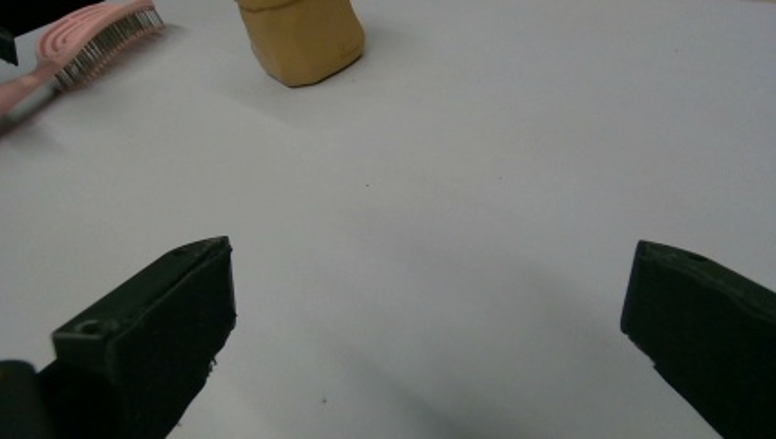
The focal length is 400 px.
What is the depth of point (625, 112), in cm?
22.0
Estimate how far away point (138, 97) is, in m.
0.330
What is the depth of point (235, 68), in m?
0.335
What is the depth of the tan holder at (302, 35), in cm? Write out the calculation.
True size ≈ 8.1 cm
Edge pixels: (251, 43), (363, 43)
Apparent size = 363 − 251 = 112 px
Depth = focal length × true size / apparent size = 400 × 8.1 / 112 = 28.9 cm
